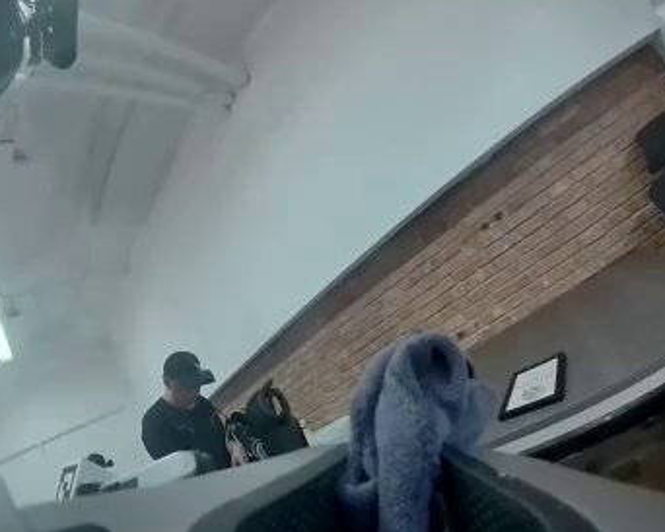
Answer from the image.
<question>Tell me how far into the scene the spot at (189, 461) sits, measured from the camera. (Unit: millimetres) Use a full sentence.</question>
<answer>The z-distance from the camera to the spot at (189, 461) is 191 mm.</answer>
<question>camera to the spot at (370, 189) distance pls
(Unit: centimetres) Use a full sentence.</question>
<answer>The distance from the camera to the spot at (370, 189) is 132.3 cm.</answer>
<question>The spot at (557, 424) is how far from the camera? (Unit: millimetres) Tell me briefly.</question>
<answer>The spot at (557, 424) sits 399 mm from the camera.</answer>
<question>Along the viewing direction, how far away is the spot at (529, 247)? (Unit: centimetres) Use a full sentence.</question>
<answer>The spot at (529, 247) has a depth from the camera of 106.2 cm.</answer>
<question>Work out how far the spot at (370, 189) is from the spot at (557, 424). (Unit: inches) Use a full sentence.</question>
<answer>The segment joining the spot at (370, 189) and the spot at (557, 424) has a length of 45.5 in.</answer>
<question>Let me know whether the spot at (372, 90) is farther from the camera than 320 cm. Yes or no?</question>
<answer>No</answer>
